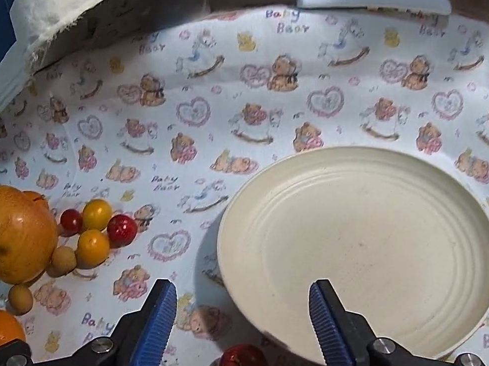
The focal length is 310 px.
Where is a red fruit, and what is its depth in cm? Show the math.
Location: (122, 229)
Opposite edges: (117, 214), (127, 245)
Apparent size = √((127 - 117)² + (245 - 214)²) = 33 px
Actual size ≈ 2.7 cm
Distance = focal length × actual size / apparent size = 310 × 2.7 / 33 = 25.4 cm
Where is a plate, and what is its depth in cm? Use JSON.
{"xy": [405, 245], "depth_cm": 19.4}
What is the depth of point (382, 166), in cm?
24.6
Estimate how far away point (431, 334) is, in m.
0.140
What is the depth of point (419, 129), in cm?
27.0
